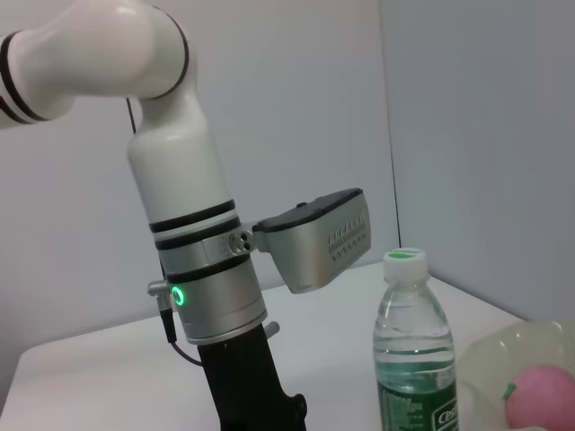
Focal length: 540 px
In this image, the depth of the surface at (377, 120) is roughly 35 in.
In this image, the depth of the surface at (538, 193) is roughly 24 in.
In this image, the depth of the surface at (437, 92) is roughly 30 in.
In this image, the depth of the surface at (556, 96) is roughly 22 in.
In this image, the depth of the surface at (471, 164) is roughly 28 in.
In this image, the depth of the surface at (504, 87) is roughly 25 in.
